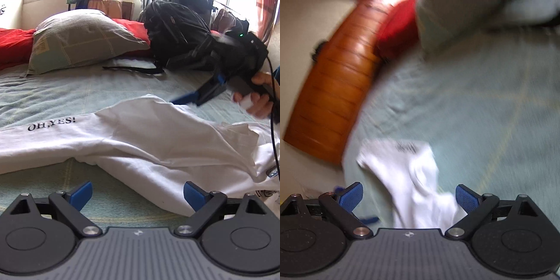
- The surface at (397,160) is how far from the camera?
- 14.7 in
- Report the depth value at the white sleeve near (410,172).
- 11.5 in
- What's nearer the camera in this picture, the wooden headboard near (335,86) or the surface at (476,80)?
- the surface at (476,80)
